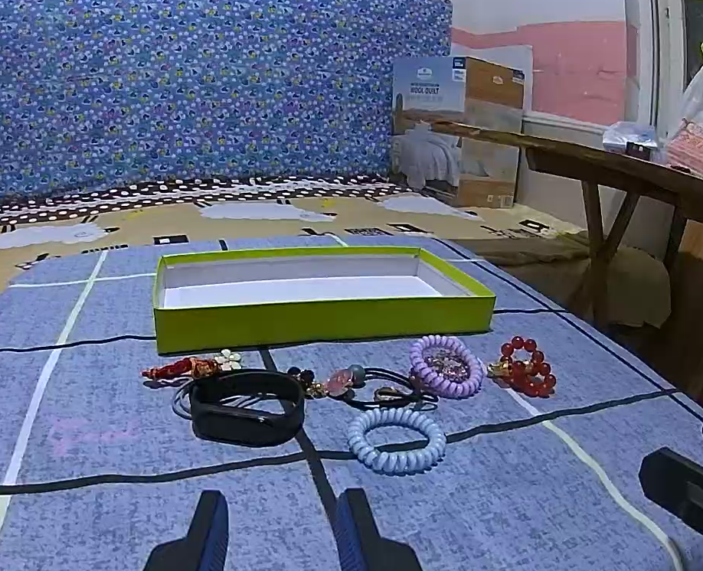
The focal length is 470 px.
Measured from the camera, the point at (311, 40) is 1.6 m away.
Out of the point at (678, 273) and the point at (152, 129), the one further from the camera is the point at (152, 129).
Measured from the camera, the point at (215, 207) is 1.3 m away.
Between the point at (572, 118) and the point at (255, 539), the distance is 1.7 m.
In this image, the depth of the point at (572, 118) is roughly 1.5 m.
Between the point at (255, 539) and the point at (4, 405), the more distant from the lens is the point at (4, 405).
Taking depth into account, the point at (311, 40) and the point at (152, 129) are 0.6 m apart.
